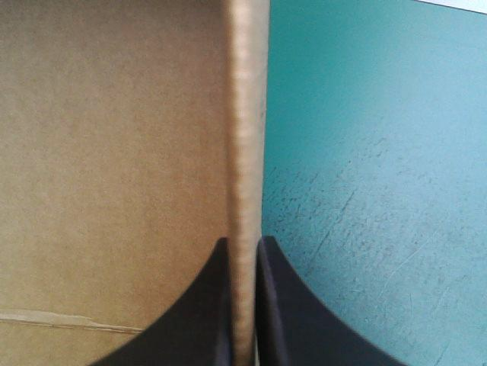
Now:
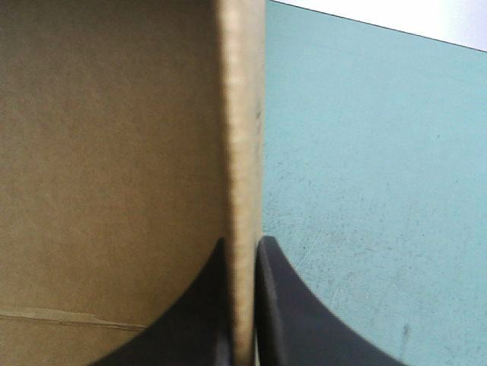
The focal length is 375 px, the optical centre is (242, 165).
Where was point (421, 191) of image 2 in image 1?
out of view
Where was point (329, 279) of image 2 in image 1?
[440, 277]
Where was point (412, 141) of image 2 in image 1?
out of view
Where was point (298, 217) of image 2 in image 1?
[414, 212]
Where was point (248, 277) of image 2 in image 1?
moved
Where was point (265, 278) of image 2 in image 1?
on the gripper
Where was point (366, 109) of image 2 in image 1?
out of view
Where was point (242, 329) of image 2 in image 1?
moved
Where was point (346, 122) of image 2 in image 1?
[482, 122]
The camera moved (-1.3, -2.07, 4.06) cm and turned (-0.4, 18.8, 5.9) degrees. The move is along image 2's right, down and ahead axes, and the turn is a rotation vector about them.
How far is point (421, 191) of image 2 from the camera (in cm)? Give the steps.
In image 1: out of view, so can't triangulate
Depth by eye ≈ 41.4 cm
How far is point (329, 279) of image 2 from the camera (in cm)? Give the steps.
In image 1: (440, 277)
Lens distortion: small
Corrected for the turn = (440, 277) rotated by (0.4, -18.8, -5.9) degrees = (310, 249)
Parallax in y = 249 - 279 = -30 px
Pixels from centre = 249 - 165 = 84 px
Depth = (focal length · move down - pixels from centre · move ahead) / parallax = (375 · (-2.07) - 84 · 4.06) / (-30) = (-776.25 - 341.04) / (-30) = -1117.29 / (-30) = 37.2 cm
